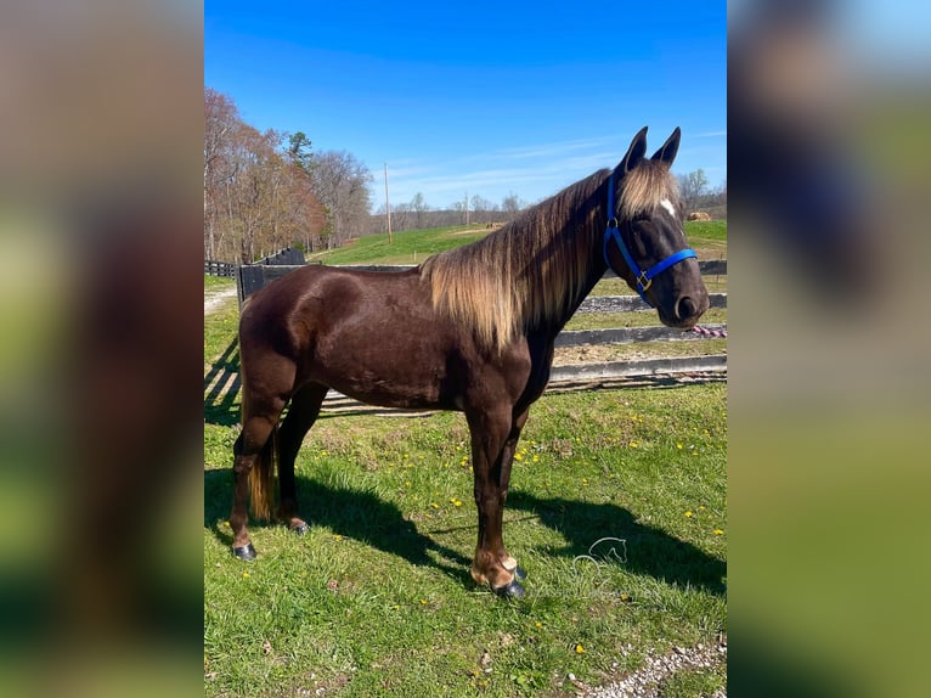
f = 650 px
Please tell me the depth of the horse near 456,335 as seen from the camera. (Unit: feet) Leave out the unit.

9.9

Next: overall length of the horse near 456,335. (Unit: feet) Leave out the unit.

7.9

